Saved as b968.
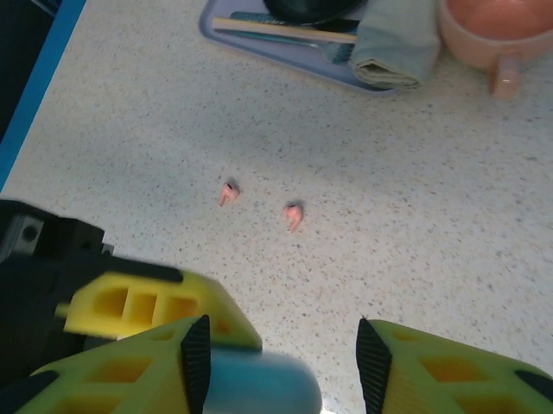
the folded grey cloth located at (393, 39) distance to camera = 0.34 metres
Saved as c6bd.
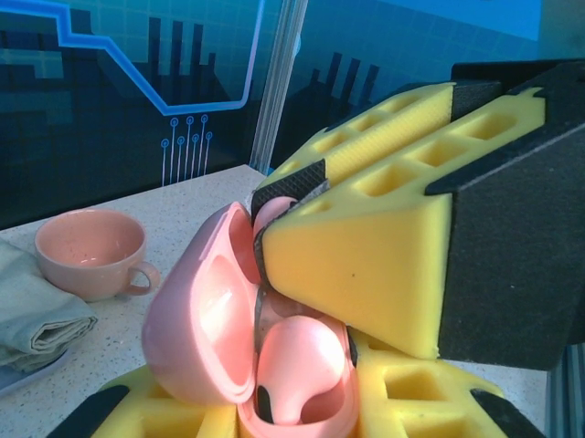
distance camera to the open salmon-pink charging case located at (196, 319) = 0.05 metres
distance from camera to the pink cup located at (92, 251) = 0.47 metres
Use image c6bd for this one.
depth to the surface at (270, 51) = 0.77 metres
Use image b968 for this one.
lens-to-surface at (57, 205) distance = 0.52 metres
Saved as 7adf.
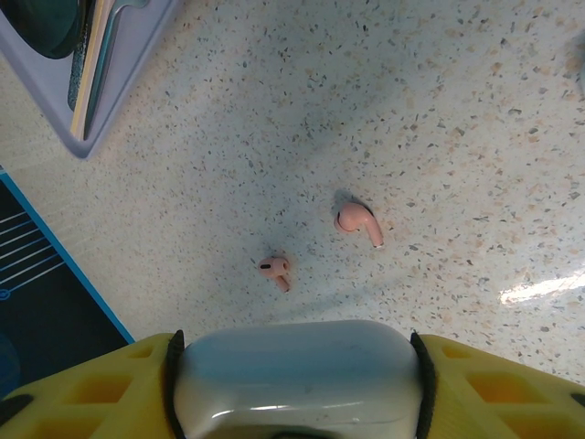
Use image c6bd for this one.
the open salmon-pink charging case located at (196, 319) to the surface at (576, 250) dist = 0.07 metres
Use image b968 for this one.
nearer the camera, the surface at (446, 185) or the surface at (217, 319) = the surface at (217, 319)
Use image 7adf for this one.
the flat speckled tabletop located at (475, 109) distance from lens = 0.15 metres
